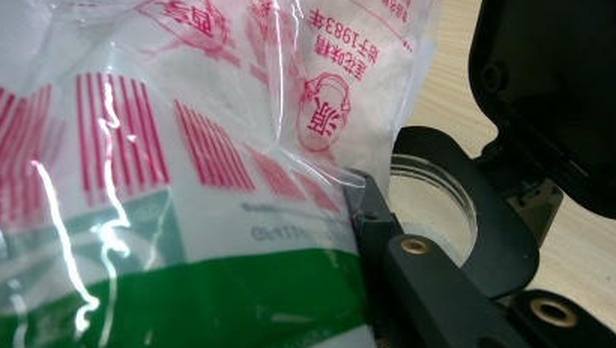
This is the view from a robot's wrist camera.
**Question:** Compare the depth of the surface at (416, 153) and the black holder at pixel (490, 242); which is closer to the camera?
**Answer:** The black holder at pixel (490, 242) sits closer.

